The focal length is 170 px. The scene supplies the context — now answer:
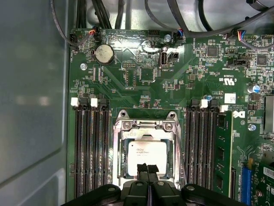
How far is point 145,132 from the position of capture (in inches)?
7.32

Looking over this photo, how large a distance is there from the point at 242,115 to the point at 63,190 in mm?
223

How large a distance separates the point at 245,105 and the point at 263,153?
0.06 meters

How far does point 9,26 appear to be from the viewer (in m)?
0.10

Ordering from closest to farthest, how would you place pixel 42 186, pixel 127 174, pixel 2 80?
pixel 2 80 < pixel 42 186 < pixel 127 174

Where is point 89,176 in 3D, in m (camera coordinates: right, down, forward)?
(-0.054, 0.080, 0.191)

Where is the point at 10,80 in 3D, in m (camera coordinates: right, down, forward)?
(-0.080, -0.016, 0.106)

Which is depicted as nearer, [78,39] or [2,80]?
[2,80]

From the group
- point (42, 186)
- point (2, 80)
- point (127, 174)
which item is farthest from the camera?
point (127, 174)

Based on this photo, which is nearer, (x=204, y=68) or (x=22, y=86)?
(x=22, y=86)

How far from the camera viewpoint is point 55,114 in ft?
0.56

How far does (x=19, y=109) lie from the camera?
0.379ft

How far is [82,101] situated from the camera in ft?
0.57

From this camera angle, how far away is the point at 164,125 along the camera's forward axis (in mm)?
187

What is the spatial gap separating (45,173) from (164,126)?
0.12 metres

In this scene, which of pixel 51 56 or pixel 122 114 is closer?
pixel 51 56

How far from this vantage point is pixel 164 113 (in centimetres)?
19.3

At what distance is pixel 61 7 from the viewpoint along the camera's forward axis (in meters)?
0.17

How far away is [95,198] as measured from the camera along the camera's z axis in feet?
0.30

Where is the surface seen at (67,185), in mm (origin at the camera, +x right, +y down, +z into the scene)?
(-80, 91, 192)

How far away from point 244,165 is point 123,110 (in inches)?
6.01

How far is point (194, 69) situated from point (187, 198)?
0.14 meters

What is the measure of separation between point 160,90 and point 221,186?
0.12m
